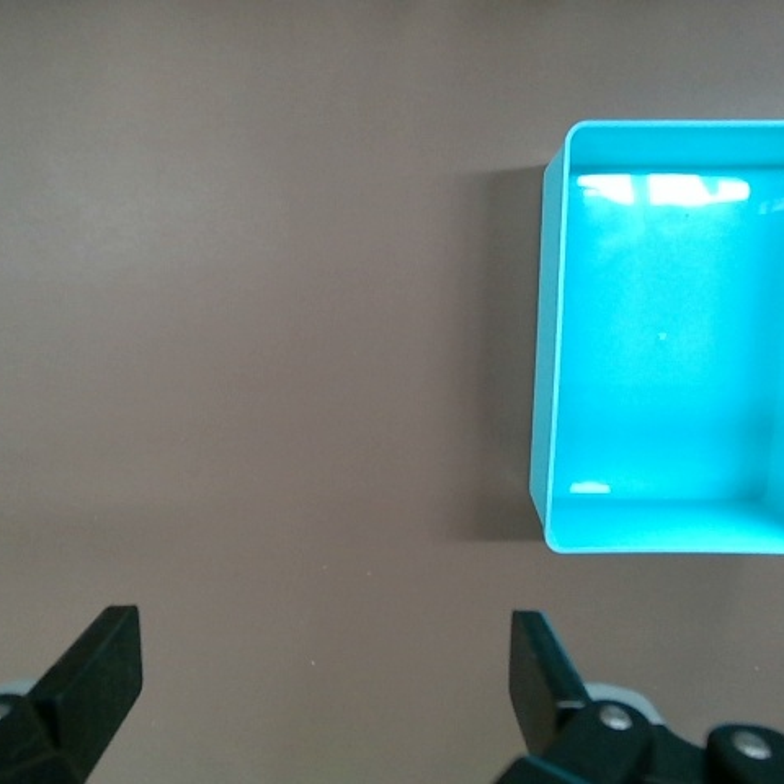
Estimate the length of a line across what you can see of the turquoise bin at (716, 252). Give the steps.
Physical size ≈ 31.6 cm
Edge pixels: (709, 550), (712, 120)
Apparent size = sqrt((712 - 709)^2 + (550 - 120)^2) = 430 px
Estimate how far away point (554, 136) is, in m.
0.535
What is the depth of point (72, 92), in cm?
53.7
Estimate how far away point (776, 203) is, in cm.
53.9
